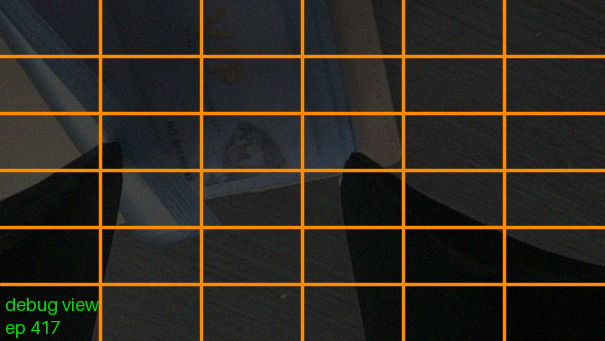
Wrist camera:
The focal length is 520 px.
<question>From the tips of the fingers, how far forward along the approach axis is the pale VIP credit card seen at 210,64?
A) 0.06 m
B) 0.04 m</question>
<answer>B) 0.04 m</answer>
